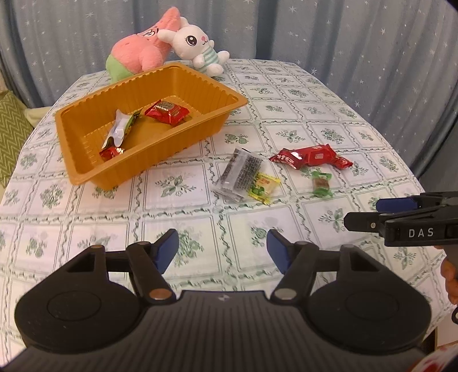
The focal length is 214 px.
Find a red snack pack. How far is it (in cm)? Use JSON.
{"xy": [167, 111], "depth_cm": 33.7}
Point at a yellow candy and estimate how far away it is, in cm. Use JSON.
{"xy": [263, 186], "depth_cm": 27.1}
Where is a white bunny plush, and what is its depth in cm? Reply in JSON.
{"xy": [197, 46], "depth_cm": 43.9}
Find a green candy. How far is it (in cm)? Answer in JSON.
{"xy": [322, 183], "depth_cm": 27.6}
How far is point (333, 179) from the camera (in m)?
0.302
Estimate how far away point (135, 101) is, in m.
0.374
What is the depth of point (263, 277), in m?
0.204
